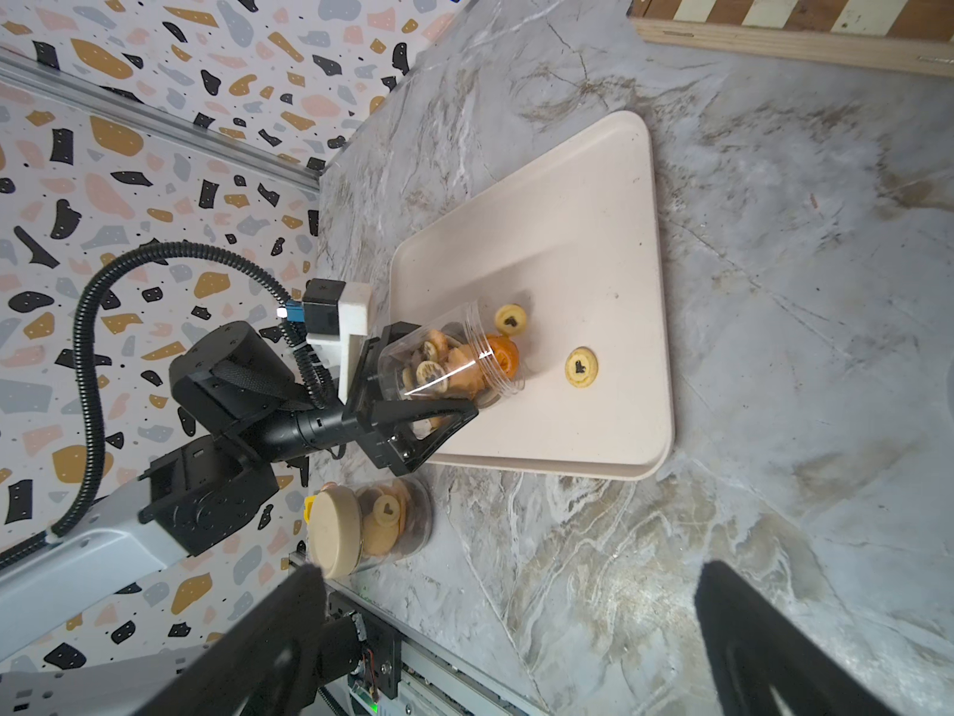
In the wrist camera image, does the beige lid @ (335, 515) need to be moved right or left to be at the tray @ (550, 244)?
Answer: right
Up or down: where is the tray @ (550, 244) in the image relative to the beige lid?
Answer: up
